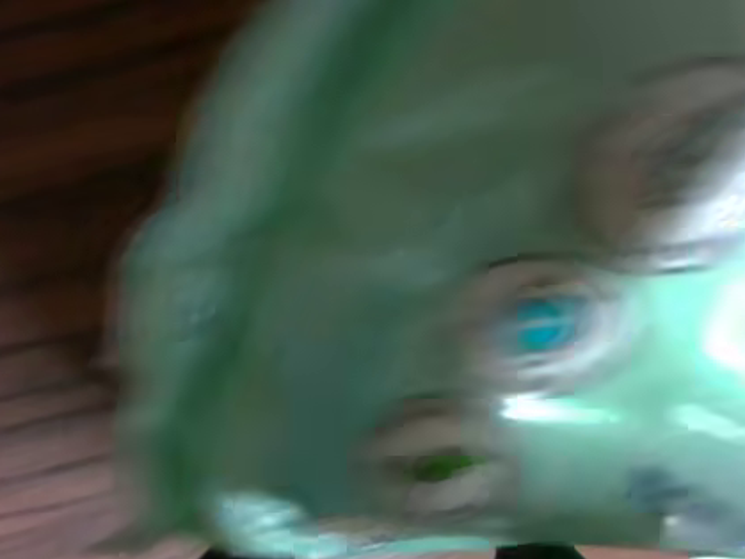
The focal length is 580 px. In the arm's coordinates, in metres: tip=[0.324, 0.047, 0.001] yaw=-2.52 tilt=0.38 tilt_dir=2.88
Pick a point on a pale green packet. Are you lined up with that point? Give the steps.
Pale green packet: pixel (381, 406)
Spot straight below the gripper: (387, 491)
Offset right in the image ~ -0.004 m
Offset up in the image ~ 0.040 m
Image right, in the arm's axes = (cos(yaw), sin(yaw)) = (cos(-2.52), sin(-2.52)) = (-0.813, -0.582)
Image up, in the arm's axes = (-sin(yaw), cos(yaw)) = (0.582, -0.813)
Move = offset right * image right + offset up * image up = -0.004 * (-0.813, -0.582) + 0.040 * (0.582, -0.813) = (0.027, -0.030) m
Target = tip + move = (0.324, 0.047) + (0.027, -0.030) = (0.351, 0.017) m
Distance to move = sqrt(0.027**2 + (-0.030)**2) = 0.040 m
Lined up (within 0.02 m)? 0.040 >= 0.02, so no
